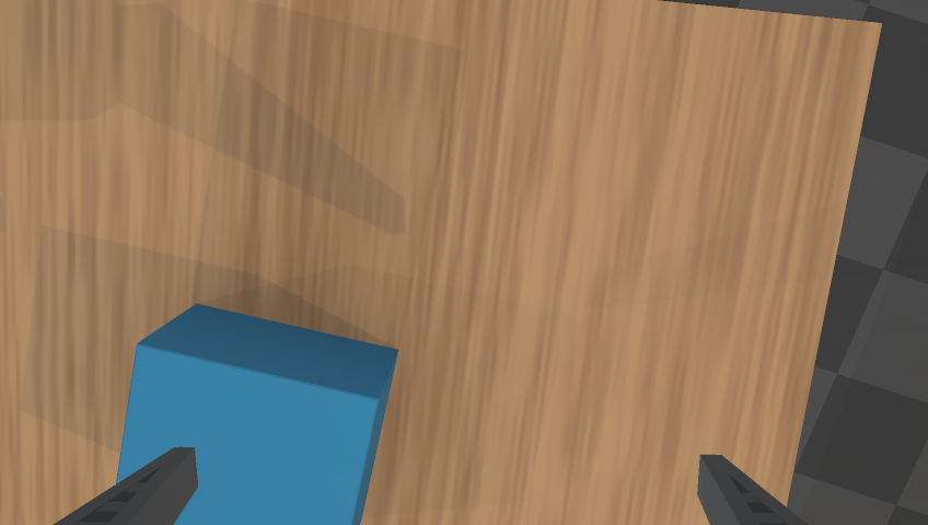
- Which direction, left or right, aligns the end effector with the block at (259, 417)?
- My answer: left.
- Which direction, left or right, aligns the end effector with the spot at (114, 96)?
- My answer: left.
- Which direction, left or right, aligns the end effector with the spot at (297, 197)?
- My answer: left.
